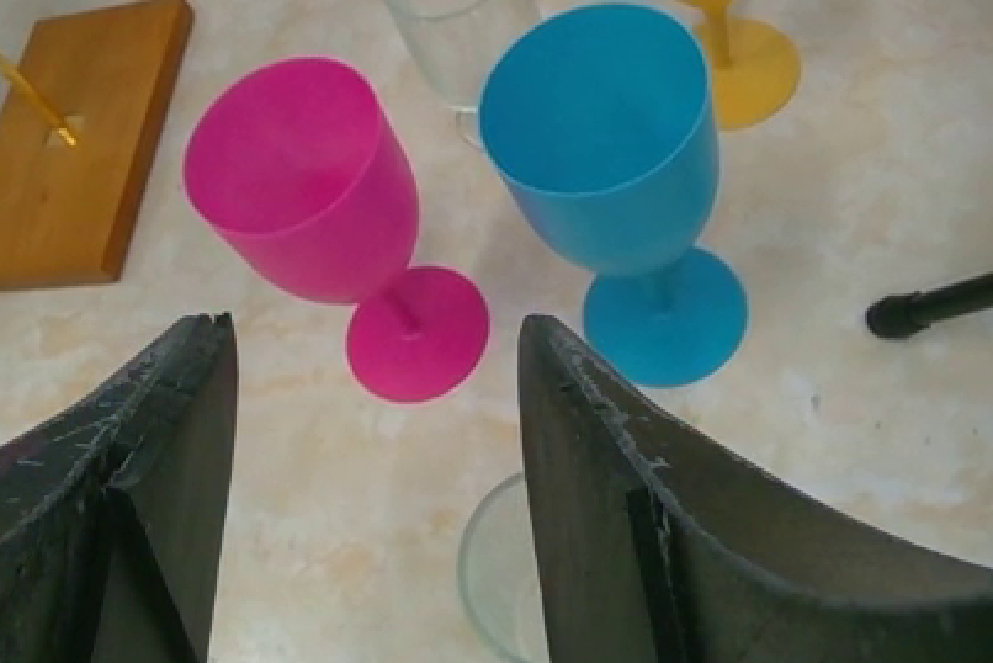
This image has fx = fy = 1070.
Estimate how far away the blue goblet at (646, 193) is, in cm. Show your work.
Actual size ≈ 7.0 cm
Endpoints: (524, 213), (718, 182)
Size in pixels = sqrt((718 - 524)^2 + (213 - 182)^2) = 196 px
Depth = focal length * actual size / size in pixels = 1070 * 7.0 / 196 = 38.2 cm
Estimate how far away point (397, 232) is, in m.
0.421
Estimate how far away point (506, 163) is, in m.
0.382
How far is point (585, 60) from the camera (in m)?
0.406
